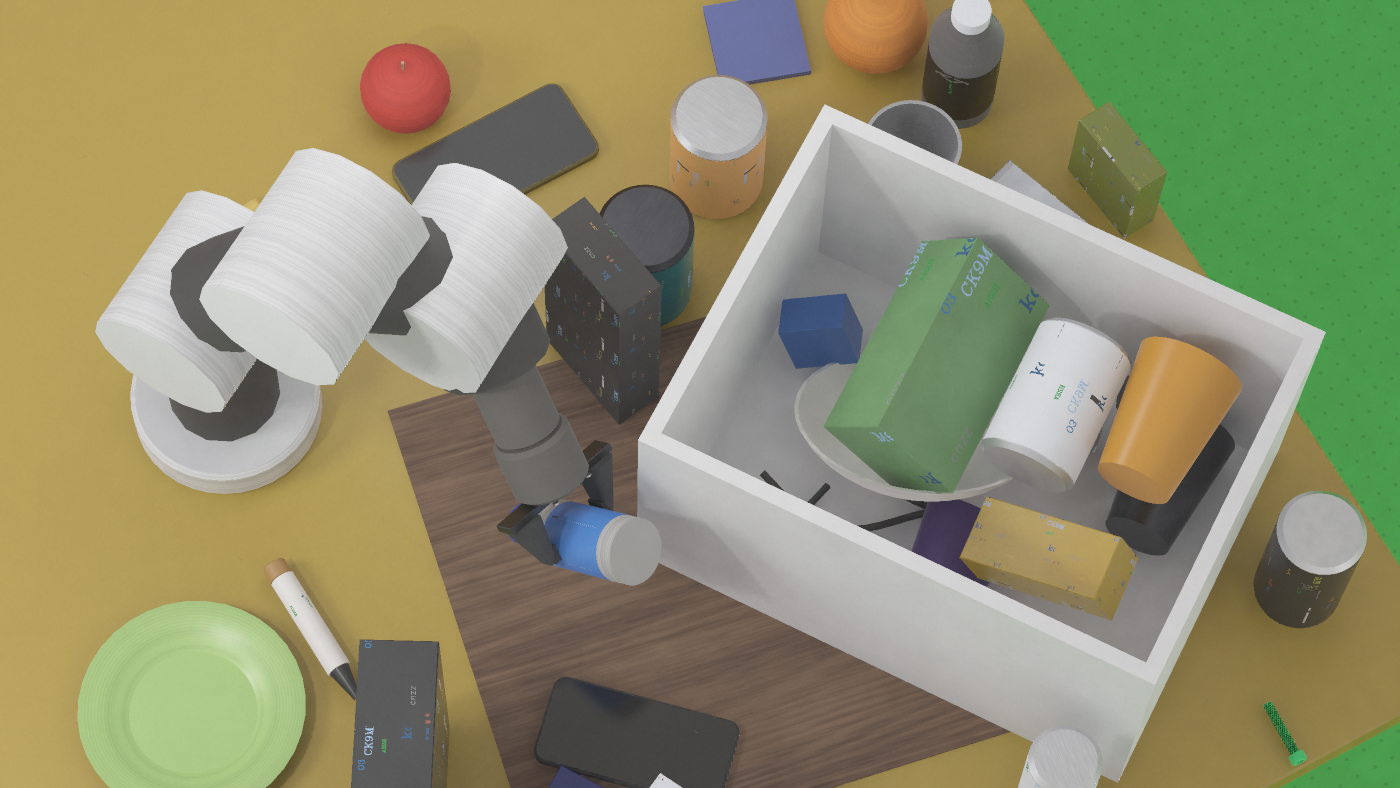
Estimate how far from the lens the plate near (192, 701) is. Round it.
It's about 2.9 meters away.

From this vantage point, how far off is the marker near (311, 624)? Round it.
2.9 meters from the camera.

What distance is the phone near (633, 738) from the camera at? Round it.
2.9 meters or so.

